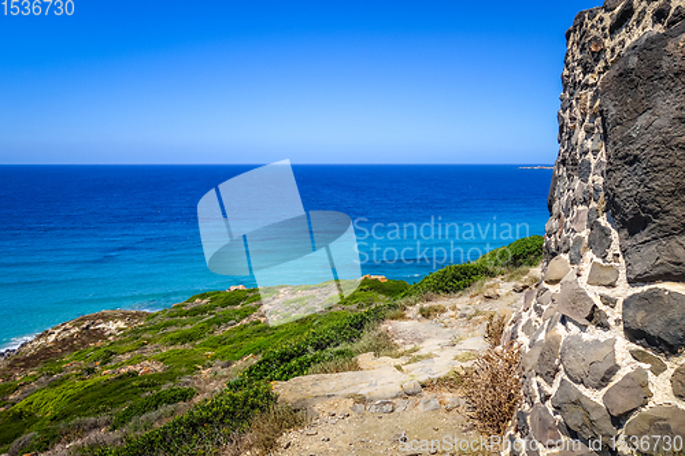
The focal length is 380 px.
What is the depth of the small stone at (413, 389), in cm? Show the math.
Edge pixels: (401, 388), (422, 388)
True span ≈ 30.8 cm
Apparent span = 422 − 401 = 21 px
Depth = focal length × true span ÷ apparent span = 380 × 30.8 ÷ 21 = 557.3 cm
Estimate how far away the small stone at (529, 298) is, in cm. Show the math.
Edge pixels: (531, 288), (524, 311)
True span ≈ 32.1 cm
Apparent span = √((531 − 524)² + (311 − 288)²) = 24 px
Depth = focal length × true span ÷ apparent span = 380 × 32.1 ÷ 24 = 508.2 cm
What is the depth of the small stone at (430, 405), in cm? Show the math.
Edge pixels: (418, 406), (440, 404)
True span ≈ 31.2 cm
Apparent span = √((440 − 418)² + (406 − 404)²) = 22 px
Depth = focal length × true span ÷ apparent span = 380 × 31.2 ÷ 22 = 538.9 cm
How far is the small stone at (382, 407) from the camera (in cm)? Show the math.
Edge pixels: (368, 407), (394, 407)
True span ≈ 37.7 cm
Apparent span = 394 − 368 = 26 px
Depth = focal length × true span ÷ apparent span = 380 × 37.7 ÷ 26 = 551.0 cm
